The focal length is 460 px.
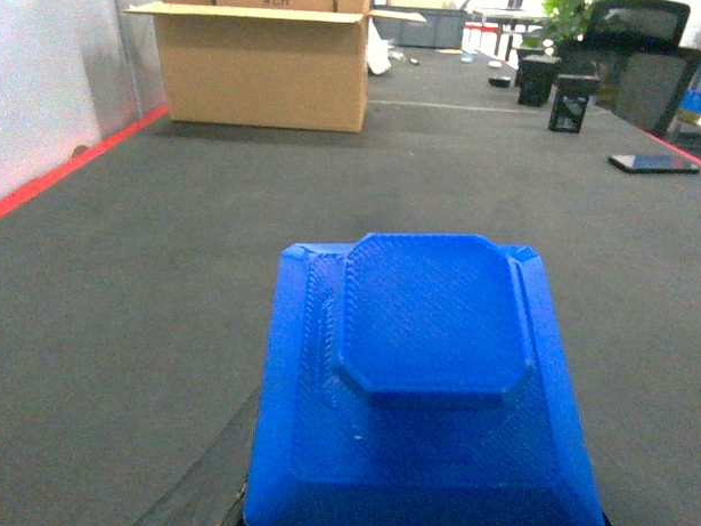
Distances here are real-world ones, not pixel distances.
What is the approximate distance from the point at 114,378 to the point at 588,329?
0.48 metres

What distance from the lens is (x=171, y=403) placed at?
0.39m

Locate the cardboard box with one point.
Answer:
(265,66)

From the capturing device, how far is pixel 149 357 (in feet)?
1.42

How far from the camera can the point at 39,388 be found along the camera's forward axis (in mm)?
397

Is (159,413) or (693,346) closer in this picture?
(159,413)

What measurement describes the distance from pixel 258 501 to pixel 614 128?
1495 mm

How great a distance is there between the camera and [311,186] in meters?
0.82

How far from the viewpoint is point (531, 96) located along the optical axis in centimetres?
148.8

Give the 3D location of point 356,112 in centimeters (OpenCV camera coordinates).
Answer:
(1.3, -35.0, 108.2)

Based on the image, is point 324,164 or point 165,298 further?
point 324,164

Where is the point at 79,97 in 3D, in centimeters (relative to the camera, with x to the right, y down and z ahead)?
(-53.6, -32.7, 92.7)

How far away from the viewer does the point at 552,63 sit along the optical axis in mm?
1416

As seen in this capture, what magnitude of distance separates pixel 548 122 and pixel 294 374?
135.5 cm

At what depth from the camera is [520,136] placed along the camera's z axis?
1.17 m

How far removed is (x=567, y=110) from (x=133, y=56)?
1088 millimetres

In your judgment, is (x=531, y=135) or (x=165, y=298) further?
(x=531, y=135)

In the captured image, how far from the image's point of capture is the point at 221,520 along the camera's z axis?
6.0 centimetres
